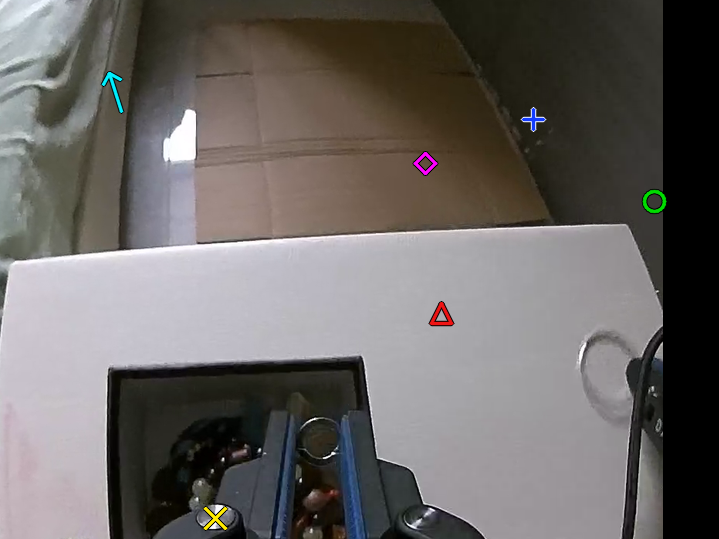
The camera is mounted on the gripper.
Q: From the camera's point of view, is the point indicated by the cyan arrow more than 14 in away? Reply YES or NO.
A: YES
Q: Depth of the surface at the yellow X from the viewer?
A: roughly 2.9 in
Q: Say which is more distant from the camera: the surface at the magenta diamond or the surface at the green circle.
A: the surface at the magenta diamond
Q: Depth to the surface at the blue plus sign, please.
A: roughly 35.0 in
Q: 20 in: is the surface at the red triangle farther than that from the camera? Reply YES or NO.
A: NO
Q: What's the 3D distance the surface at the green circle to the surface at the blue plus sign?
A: roughly 14.0 in
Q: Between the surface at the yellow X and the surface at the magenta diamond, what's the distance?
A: roughly 34.8 in
